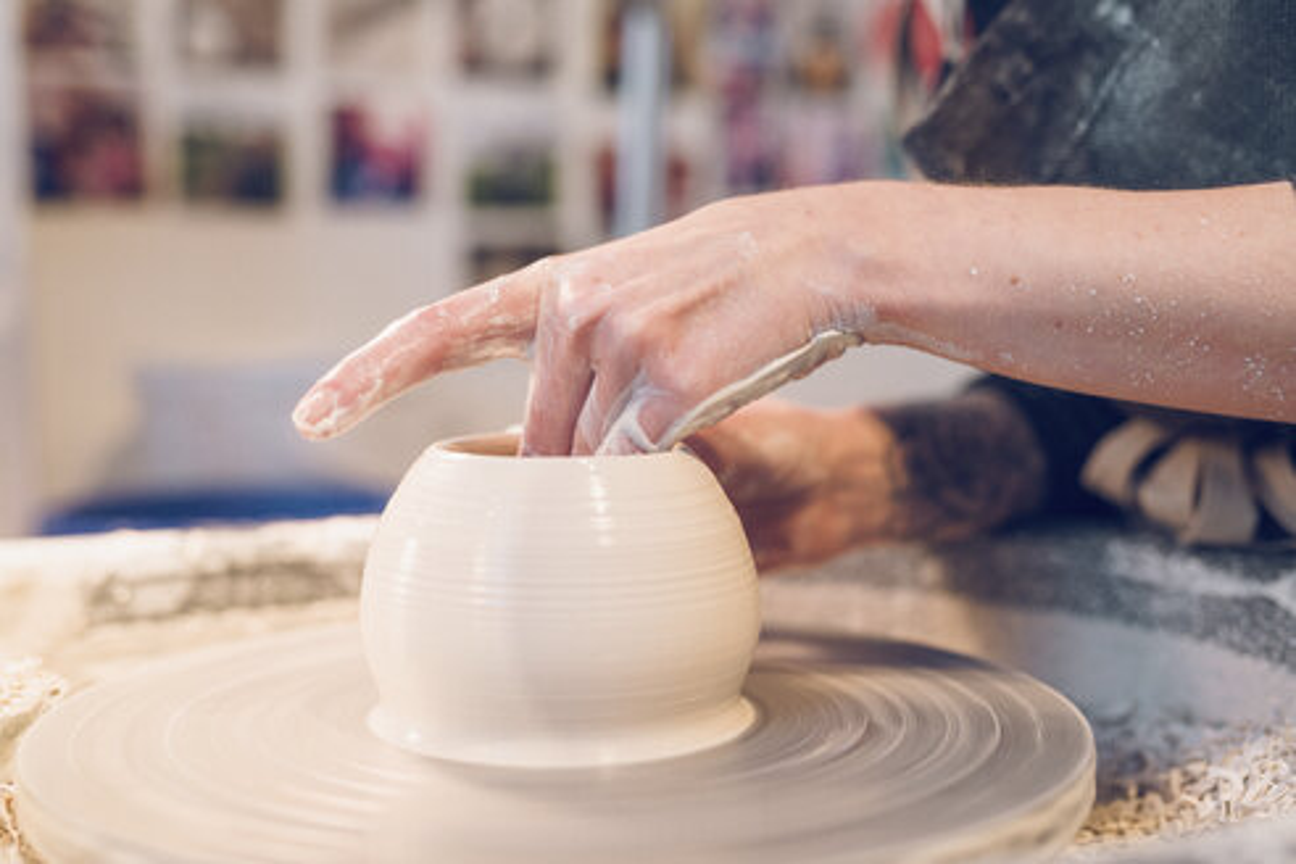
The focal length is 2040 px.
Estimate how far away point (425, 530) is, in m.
0.66
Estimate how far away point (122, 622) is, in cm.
82.0
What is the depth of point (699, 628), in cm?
64.8
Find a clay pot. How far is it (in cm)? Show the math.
Location: (557, 609)
Opposite edges: (362, 599), (757, 615)
Apparent span = √((757 - 362)² + (615 - 599)²) = 395 px
True span ≈ 12.5 cm
Distance = focal length · true span / apparent span = 2040 · 12.5 / 395 = 64.6 cm
